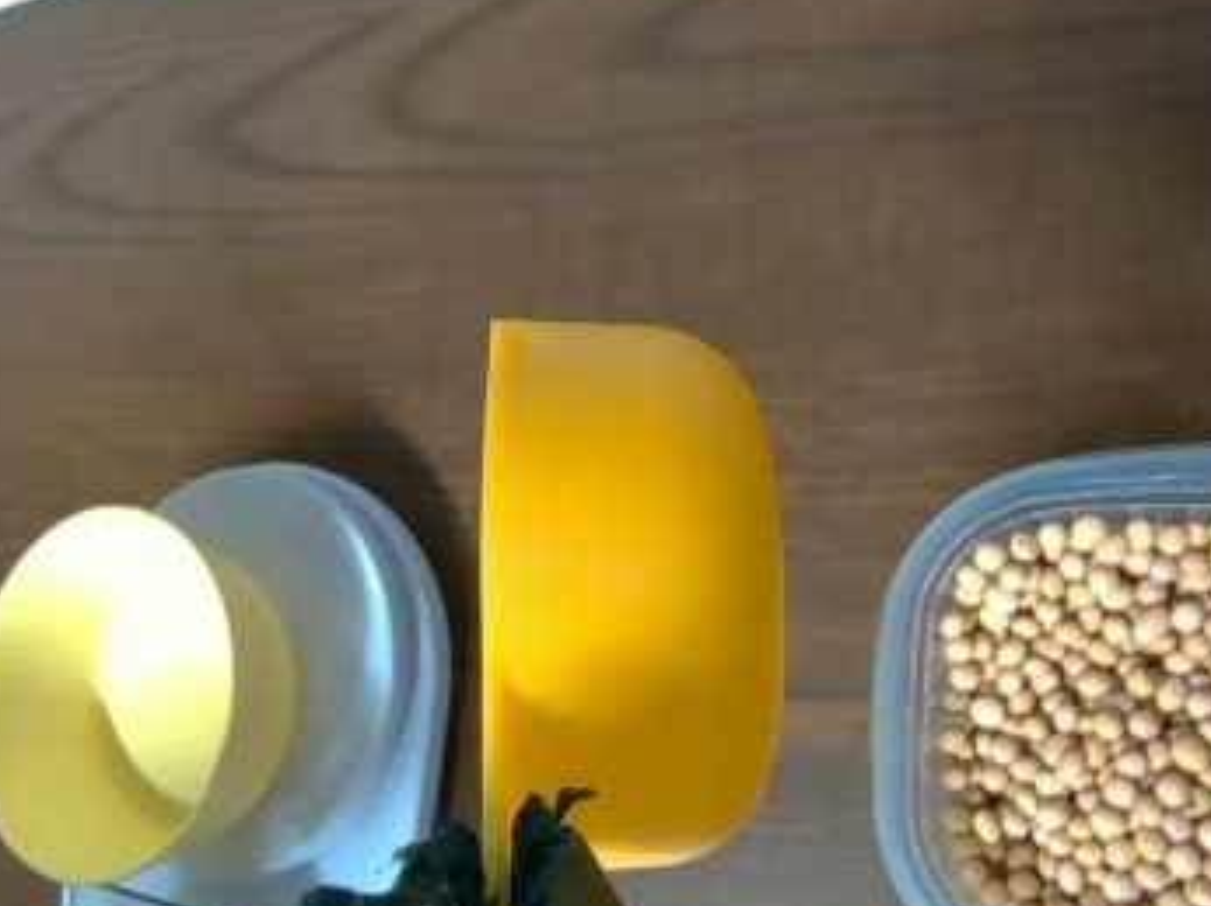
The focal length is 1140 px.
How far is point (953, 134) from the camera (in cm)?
34.2
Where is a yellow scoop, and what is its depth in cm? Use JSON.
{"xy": [635, 606], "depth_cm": 10.6}
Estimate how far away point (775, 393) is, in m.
0.35
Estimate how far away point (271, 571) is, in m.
0.38
